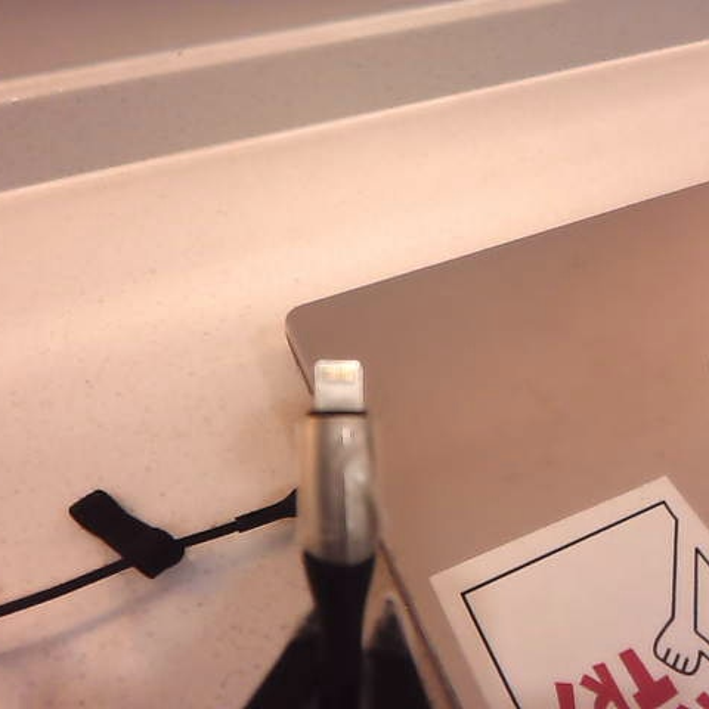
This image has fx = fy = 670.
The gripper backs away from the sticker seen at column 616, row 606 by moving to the left.
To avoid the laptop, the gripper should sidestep left.
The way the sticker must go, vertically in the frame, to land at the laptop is up.
